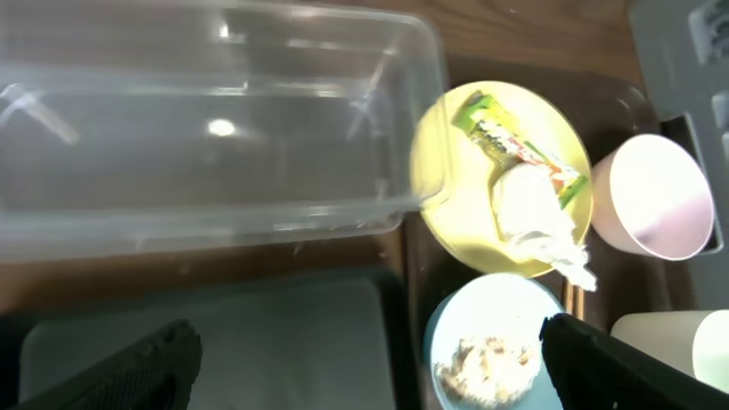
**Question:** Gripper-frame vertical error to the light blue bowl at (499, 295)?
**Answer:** Down: 5.0 inches.

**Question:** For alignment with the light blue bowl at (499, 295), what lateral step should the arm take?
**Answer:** Right: 4.3 inches.

